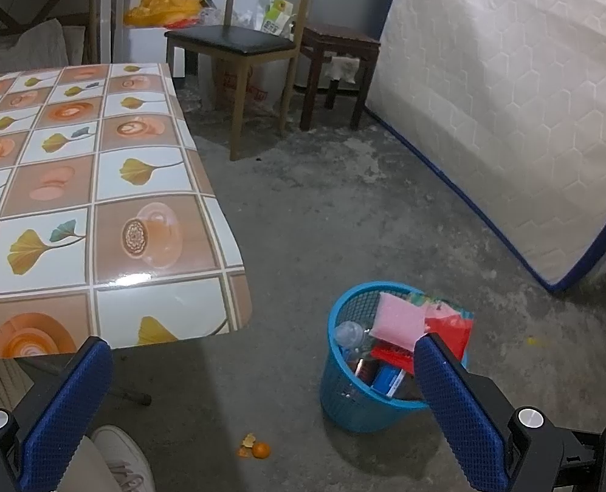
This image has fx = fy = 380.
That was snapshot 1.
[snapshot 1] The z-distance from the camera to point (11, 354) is eighteen centimetres.
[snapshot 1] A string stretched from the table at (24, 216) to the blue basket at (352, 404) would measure fifty-three centimetres.
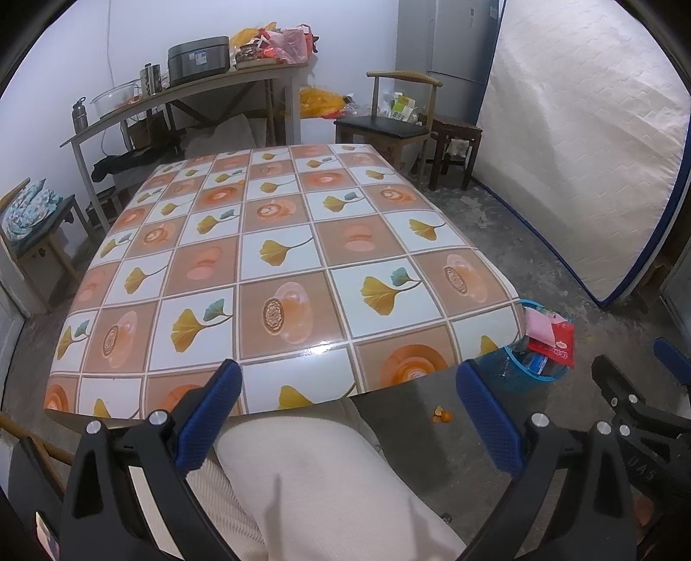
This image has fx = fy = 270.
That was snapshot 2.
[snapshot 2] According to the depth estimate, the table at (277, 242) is thirty-two centimetres from the camera.
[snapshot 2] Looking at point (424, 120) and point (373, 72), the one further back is point (424, 120).
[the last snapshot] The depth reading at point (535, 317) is fifty-one centimetres.
